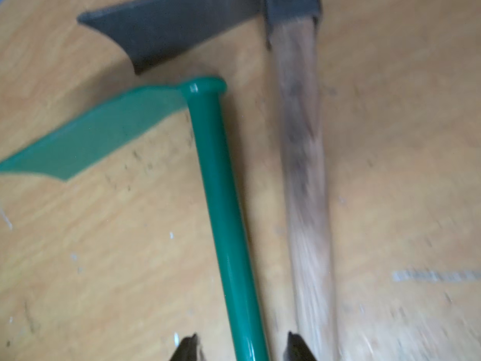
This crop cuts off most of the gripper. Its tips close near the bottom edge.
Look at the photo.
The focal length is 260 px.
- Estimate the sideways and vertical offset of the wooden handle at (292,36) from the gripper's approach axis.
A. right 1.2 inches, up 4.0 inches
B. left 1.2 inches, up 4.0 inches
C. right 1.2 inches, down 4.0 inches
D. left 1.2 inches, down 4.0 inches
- A. right 1.2 inches, up 4.0 inches
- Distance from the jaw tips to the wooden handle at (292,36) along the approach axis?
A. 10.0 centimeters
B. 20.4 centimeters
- A. 10.0 centimeters
